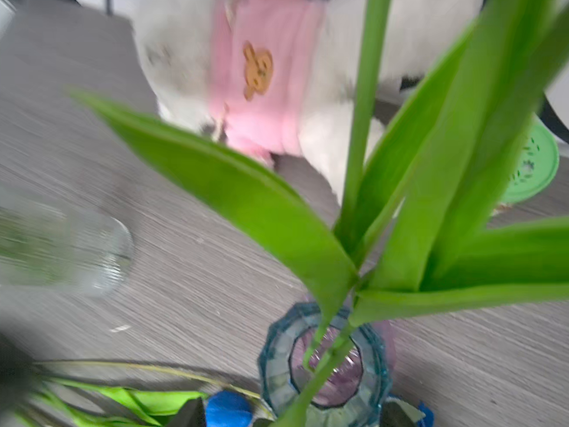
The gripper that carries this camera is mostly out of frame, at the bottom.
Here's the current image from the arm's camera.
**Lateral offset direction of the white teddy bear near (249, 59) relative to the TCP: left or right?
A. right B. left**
B

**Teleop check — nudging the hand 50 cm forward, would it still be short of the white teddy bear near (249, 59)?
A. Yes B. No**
B

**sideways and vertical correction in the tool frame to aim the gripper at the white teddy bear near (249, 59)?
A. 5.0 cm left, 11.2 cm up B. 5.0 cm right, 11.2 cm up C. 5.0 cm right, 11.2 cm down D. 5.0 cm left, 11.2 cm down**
A

